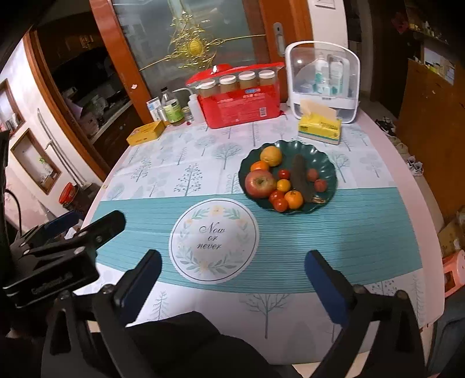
For my lab report, what is the width of the red apple near (260, 183) in inches? Return JSON.
=> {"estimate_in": 2.6}
Work out whether the green plate or the red apple near (260, 183) is the more distant one. Return JSON.
=> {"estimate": "green plate"}
